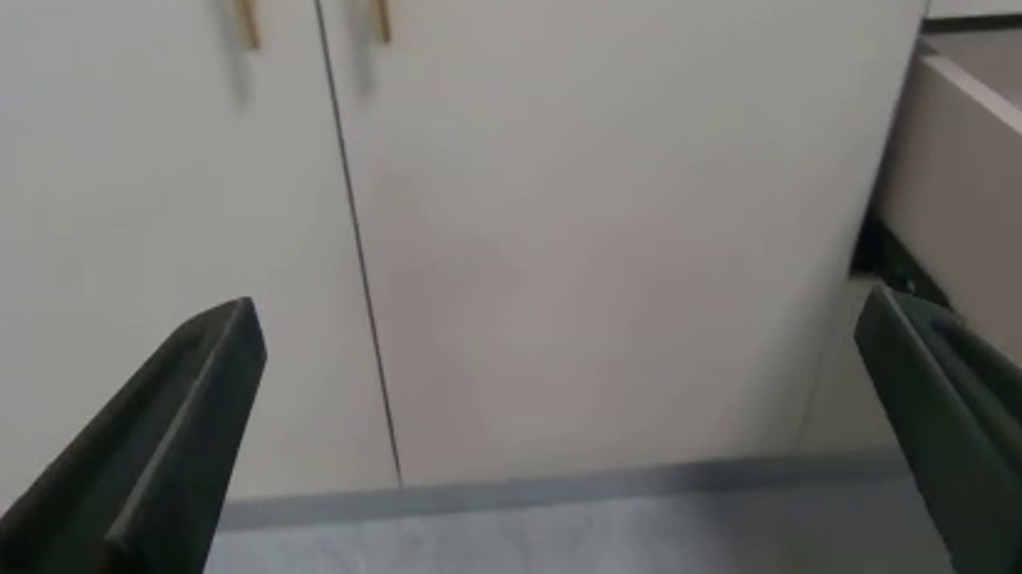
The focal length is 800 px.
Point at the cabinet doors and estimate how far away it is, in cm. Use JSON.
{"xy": [535, 152], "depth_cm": 56.2}
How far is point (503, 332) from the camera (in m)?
0.67
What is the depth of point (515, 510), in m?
0.90
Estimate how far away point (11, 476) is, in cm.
70.6
